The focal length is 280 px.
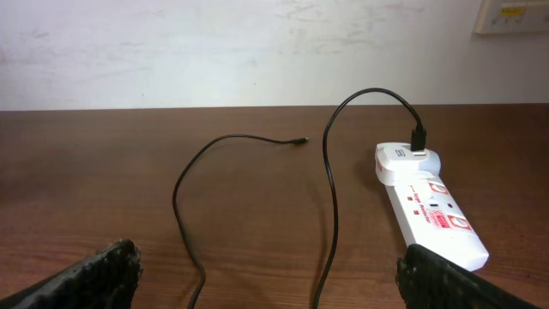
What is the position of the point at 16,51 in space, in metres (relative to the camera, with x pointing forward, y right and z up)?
(0.612, -0.566, 0.227)

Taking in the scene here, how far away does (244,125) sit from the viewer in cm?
55.5

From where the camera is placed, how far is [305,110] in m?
0.603

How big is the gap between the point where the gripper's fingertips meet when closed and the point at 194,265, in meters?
0.229

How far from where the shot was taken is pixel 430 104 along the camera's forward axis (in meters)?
0.596

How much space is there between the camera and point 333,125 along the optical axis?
1.771ft

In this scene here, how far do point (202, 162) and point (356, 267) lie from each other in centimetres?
28.3

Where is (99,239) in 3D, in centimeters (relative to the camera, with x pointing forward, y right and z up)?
(32.9, -20.5, -10.2)

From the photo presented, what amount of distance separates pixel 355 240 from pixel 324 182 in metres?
0.106

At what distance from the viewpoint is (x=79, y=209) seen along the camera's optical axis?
14.76 inches

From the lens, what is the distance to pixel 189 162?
0.457 meters

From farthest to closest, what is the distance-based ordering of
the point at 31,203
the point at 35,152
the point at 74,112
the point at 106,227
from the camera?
the point at 74,112, the point at 35,152, the point at 31,203, the point at 106,227

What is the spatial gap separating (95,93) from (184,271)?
0.556m

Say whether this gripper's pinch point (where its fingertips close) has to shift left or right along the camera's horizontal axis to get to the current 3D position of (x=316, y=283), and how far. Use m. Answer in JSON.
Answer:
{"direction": "right", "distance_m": 0.043}

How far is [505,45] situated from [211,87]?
59.1 cm

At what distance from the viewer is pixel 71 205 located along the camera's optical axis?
1.255 feet

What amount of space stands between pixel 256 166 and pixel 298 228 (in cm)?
14.0

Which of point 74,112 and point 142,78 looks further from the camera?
point 74,112

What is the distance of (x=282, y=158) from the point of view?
0.453 metres

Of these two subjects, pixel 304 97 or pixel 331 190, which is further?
pixel 304 97

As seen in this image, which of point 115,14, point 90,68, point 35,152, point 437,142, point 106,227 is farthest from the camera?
point 90,68

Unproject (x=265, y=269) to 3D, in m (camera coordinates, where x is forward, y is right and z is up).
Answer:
(0.283, -0.007, -0.119)

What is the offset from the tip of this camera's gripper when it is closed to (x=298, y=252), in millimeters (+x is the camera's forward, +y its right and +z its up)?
(204, 28, -71)

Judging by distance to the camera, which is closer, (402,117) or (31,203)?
(31,203)

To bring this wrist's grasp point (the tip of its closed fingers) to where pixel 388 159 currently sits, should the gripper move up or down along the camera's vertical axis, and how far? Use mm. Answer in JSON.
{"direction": "up", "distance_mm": 28}

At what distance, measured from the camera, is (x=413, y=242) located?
276 mm

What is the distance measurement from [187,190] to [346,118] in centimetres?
34.0
